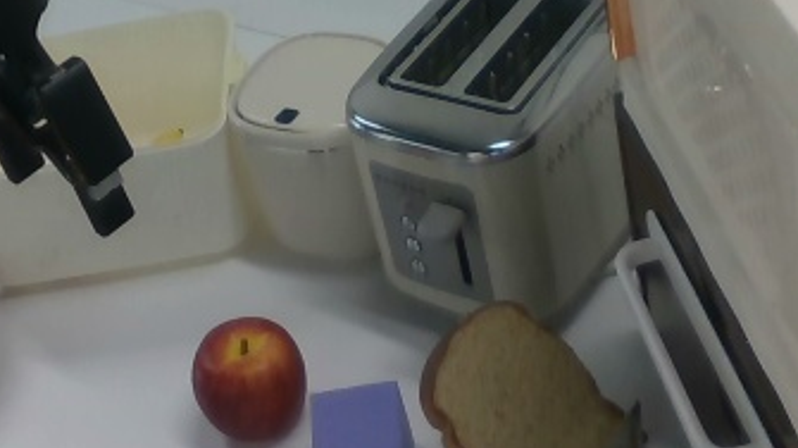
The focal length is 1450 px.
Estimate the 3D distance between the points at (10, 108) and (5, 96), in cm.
0.6
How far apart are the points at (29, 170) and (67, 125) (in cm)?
13.8
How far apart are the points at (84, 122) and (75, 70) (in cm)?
2.5
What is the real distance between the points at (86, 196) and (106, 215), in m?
0.014
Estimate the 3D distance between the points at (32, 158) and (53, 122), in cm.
13.3
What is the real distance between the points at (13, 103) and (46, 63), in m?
0.029
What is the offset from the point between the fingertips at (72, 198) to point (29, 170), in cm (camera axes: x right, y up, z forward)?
-2.9, 1.2, 3.1
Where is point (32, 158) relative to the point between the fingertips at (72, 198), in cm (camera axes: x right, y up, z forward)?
-2.7, 1.9, 3.1
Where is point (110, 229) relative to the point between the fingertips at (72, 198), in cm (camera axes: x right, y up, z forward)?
2.6, -1.0, -4.5
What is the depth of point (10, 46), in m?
0.685
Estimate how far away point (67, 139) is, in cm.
67.6
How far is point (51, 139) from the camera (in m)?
0.705
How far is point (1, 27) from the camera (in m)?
0.680
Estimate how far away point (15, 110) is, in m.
0.705
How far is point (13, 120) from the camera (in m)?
0.705
